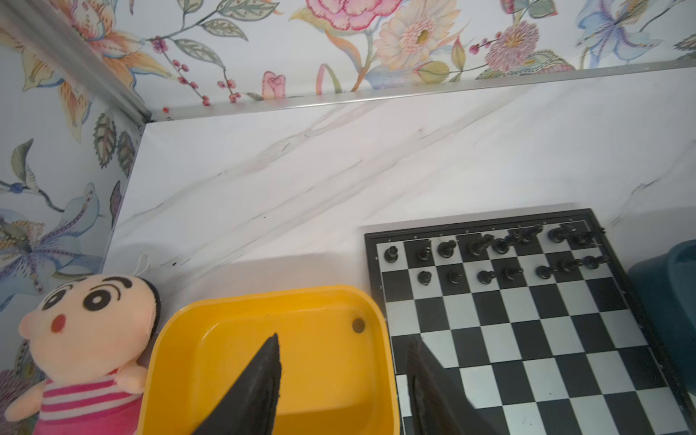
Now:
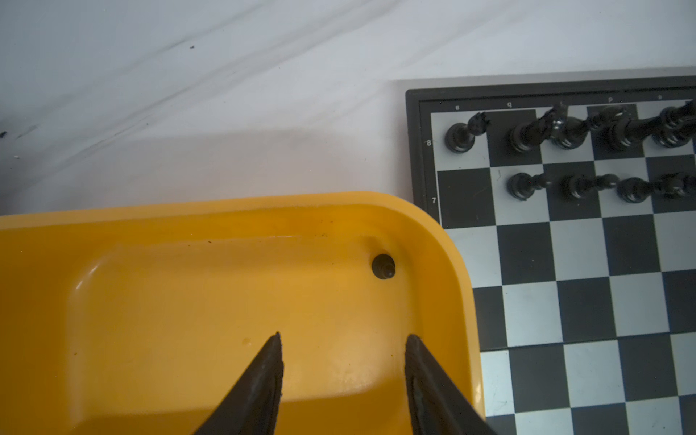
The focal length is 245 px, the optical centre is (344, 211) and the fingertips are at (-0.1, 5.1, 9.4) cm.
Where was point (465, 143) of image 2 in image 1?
[394, 257]
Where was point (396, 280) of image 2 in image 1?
[365, 333]
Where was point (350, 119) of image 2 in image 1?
[339, 246]
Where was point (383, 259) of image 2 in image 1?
[359, 321]
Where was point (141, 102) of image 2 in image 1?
[239, 244]
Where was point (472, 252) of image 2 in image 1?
[402, 315]
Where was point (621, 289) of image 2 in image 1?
[488, 334]
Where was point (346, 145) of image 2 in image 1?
[337, 260]
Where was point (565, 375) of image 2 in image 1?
[463, 387]
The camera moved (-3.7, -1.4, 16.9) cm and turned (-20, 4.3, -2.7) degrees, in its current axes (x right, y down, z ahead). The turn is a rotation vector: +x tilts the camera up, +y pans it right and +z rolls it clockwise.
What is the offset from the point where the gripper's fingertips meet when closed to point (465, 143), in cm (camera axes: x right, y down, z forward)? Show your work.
In image 1: (394, 257)
Lens distortion: small
Corrected for the turn = (394, 257) rotated by (20, -4.3, 2.7) degrees = (375, 172)
Disparity in x = 375 − 465 = -90 px
Pixels from centre = 375 − 344 = 31 px
Depth = (focal length × move right − pixels from centre × move ahead) / disparity = (245 × (-3.7) − 31 × 16.9) / (-90) = (-906.5 − 523.9) / (-90) = -1430.4 / (-90) = 15.9 cm
Right of the camera ≈ 7.9 cm
Down from the camera ≈ -4.1 cm
From the fingertips = (right, down, depth) − fingertips = (7.9, -4.1, 15.9) − (-0.1, 5.1, 9.4) = (8.0, -9.2, 6.5) cm
Between the fingers? no
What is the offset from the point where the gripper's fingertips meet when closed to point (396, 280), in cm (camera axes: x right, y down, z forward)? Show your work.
In image 1: (365, 333)
Lens distortion: small
Corrected for the turn = (365, 333) rotated by (20, -4.3, 2.7) degrees = (342, 239)
Disparity in x = 342 − 396 = -54 px
Pixels from centre = 342 − 344 = -2 px
Depth = (focal length × move right − pixels from centre × move ahead) / disparity = (245 × (-3.7) − (-2) × 16.9) / (-54) = (-906.5 − (-33.8)) / (-54) = -872.7 / (-54) = 16.2 cm
Right of the camera ≈ 3.4 cm
Down from the camera ≈ 4.2 cm
From the fingertips = (right, down, depth) − fingertips = (3.4, 4.2, 16.2) − (-0.1, 5.1, 9.4) = (3.5, -0.9, 6.8) cm
Between the fingers? no
